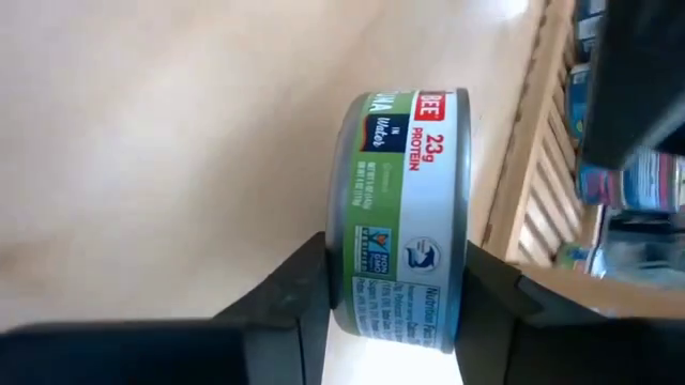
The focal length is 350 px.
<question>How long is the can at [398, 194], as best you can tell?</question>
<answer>68 millimeters.</answer>
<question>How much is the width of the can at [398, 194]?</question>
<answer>33 millimeters.</answer>
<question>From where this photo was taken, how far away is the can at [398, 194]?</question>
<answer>83 millimeters.</answer>
